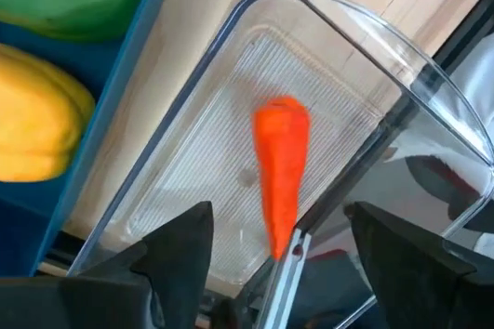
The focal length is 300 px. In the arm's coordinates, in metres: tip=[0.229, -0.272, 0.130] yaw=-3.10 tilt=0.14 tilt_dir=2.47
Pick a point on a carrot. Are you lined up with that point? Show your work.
Carrot: at (282, 118)
Spot straight below the gripper: (249, 113)
Offset right in the image ≈ 0.017 m
Offset up in the image ≈ 0.008 m
Image right, in the arm's axes = (cos(yaw), sin(yaw)) = (cos(-3.10), sin(-3.10)) = (-0.999, -0.042)
Image up, in the arm's axes = (-sin(yaw), cos(yaw)) = (0.042, -0.999)
Move = offset right * image right + offset up * image up = 0.017 * (-0.999, -0.042) + 0.008 * (0.042, -0.999) = (-0.017, -0.009) m
Target = tip + move = (0.229, -0.272) + (-0.017, -0.009) = (0.212, -0.281) m
Distance to move = sqrt((-0.017)^2 + (-0.009)^2) = 0.019 m
Lined up (within 0.02 m)? 0.019 < 0.02, so yes
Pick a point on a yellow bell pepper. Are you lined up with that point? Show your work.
Yellow bell pepper: at (23, 105)
Spot straight below the gripper: (249, 113)
Offset right in the image ≈ -0.124 m
Offset up in the image ≈ 0.026 m
Image right, in the arm's axes = (cos(yaw), sin(yaw)) = (cos(-3.10), sin(-3.10)) = (-0.999, -0.042)
Image up, in the arm's axes = (-sin(yaw), cos(yaw)) = (0.042, -0.999)
Move = offset right * image right + offset up * image up = -0.124 * (-0.999, -0.042) + 0.026 * (0.042, -0.999) = (0.125, -0.021) m
Target = tip + move = (0.229, -0.272) + (0.125, -0.021) = (0.354, -0.293) m
Distance to move = sqrt(0.125^2 + (-0.021)^2) = 0.127 m
Lined up (within 0.02 m)? 0.127 >= 0.02, so no
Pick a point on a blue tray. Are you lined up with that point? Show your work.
Blue tray: at (11, 216)
Spot straight below the gripper: (249, 113)
Offset right in the image ≈ -0.196 m
Offset up in the image ≈ -0.077 m
Image right, in the arm's axes = (cos(yaw), sin(yaw)) = (cos(-3.10), sin(-3.10)) = (-0.999, -0.042)
Image up, in the arm's axes = (-sin(yaw), cos(yaw)) = (0.042, -0.999)
Move = offset right * image right + offset up * image up = -0.196 * (-0.999, -0.042) + (-0.077) * (0.042, -0.999) = (0.193, 0.085) m
Target = tip + move = (0.229, -0.272) + (0.193, 0.085) = (0.422, -0.187) m
Distance to move = sqrt(0.193^2 + 0.085^2) = 0.211 m
Lined up (within 0.02 m)? 0.211 >= 0.02, so no
